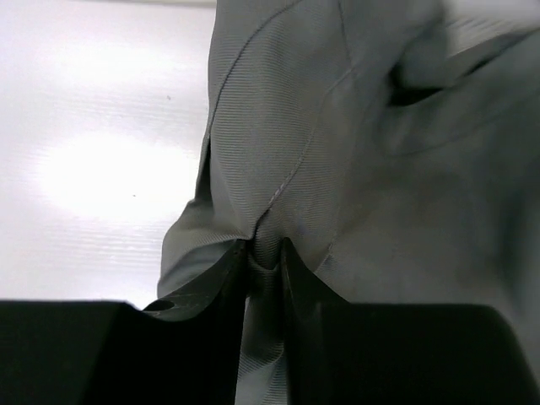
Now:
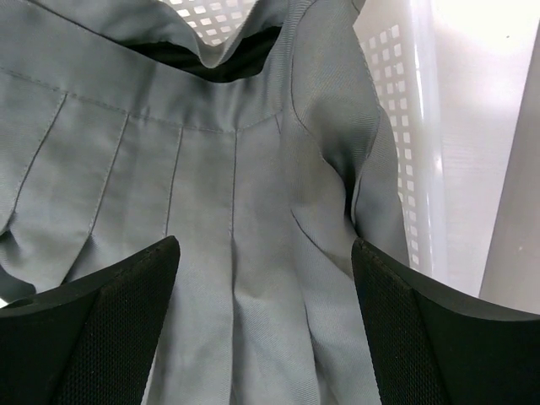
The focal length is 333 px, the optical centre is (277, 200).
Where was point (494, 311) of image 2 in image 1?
on the gripper
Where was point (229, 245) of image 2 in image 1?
hidden
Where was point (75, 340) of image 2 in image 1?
on the gripper
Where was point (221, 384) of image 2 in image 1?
out of view
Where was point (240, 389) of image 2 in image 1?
out of view
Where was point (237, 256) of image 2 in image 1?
hidden
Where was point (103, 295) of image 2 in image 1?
on the gripper
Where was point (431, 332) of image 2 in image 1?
on the gripper
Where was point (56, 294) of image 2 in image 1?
on the gripper
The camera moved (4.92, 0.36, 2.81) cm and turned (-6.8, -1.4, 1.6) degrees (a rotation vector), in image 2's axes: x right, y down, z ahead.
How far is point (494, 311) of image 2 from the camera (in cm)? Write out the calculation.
Same point in image 1: it moves with the camera, so can't triangulate
Estimated depth: about 6.8 cm
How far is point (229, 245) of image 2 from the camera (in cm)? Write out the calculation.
Same point in image 1: hidden, so can't triangulate
Estimated depth: about 21.5 cm
